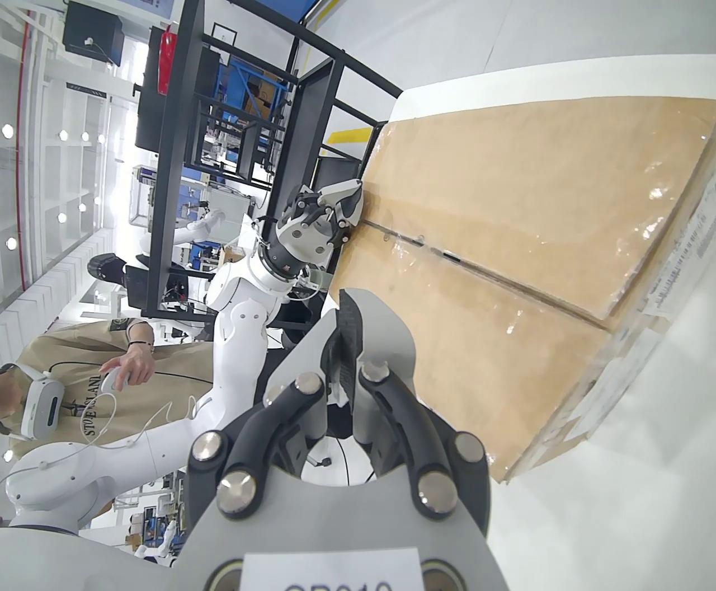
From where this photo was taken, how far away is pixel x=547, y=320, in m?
About 0.16 meters.
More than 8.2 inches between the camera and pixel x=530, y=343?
No.
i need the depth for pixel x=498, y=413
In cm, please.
About 17 centimeters.
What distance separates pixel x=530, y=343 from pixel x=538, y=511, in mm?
About 258 millimeters.
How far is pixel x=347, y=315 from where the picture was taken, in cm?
About 11 centimeters.
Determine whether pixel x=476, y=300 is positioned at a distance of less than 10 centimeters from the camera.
No.
